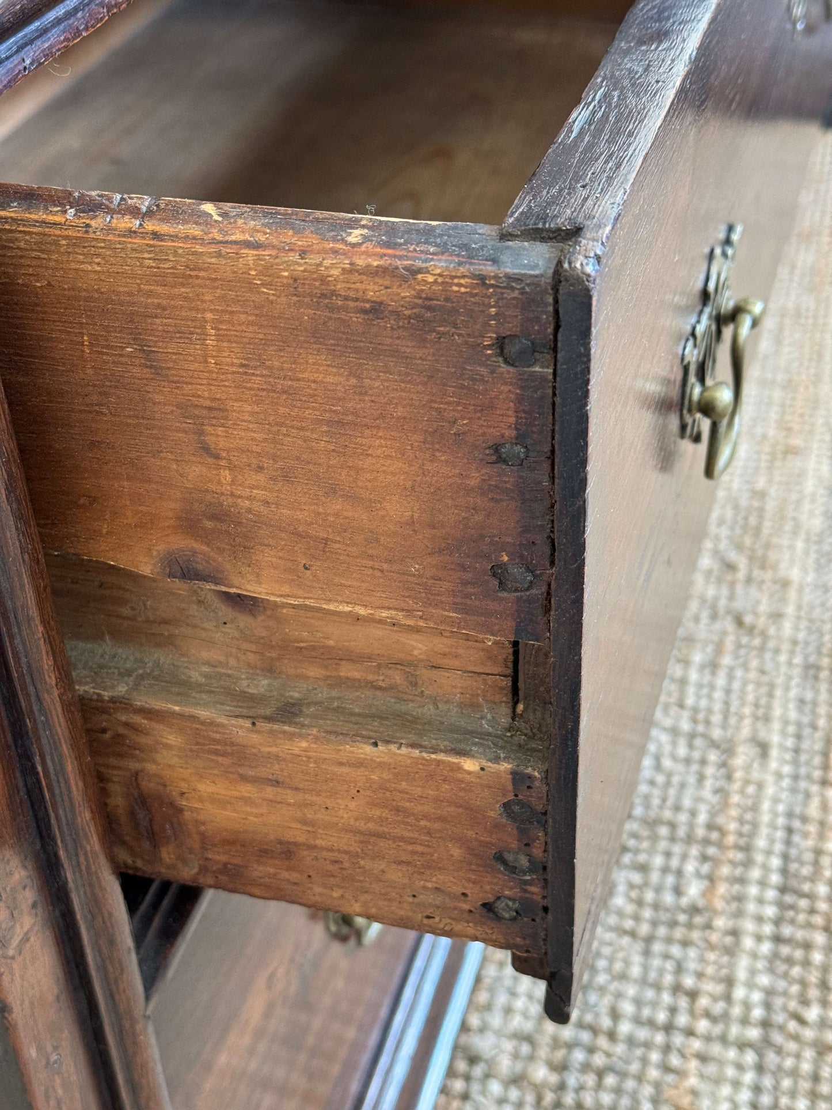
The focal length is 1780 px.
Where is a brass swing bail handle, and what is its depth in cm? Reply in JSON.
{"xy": [724, 393], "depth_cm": 53.2}
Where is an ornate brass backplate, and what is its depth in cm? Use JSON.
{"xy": [705, 359], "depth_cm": 56.1}
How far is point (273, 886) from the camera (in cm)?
53.9
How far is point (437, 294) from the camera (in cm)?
40.9
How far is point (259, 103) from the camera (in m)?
0.71
